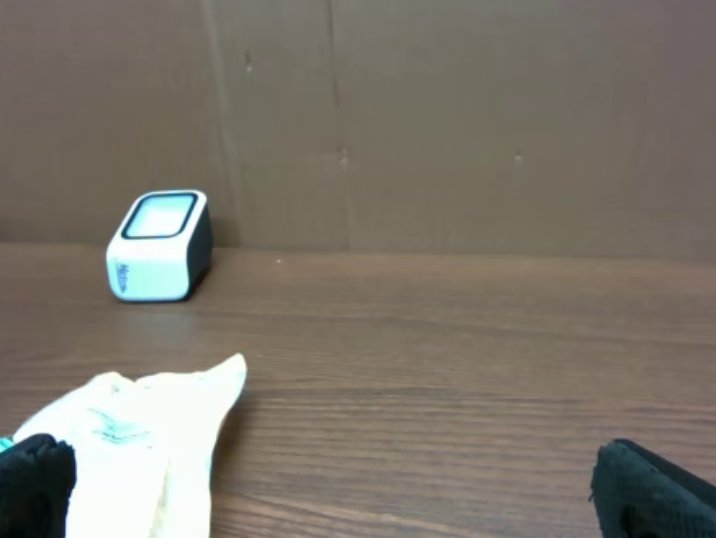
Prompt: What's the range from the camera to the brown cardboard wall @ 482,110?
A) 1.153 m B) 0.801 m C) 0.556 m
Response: C

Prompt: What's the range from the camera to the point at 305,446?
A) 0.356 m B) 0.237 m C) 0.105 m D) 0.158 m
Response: A

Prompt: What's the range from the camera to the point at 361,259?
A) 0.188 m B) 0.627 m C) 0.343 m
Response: B

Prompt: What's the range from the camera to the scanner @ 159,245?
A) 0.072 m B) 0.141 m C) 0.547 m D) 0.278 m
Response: C

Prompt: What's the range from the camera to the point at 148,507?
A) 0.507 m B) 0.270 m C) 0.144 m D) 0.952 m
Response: B

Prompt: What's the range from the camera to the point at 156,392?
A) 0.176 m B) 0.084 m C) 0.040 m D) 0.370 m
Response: D

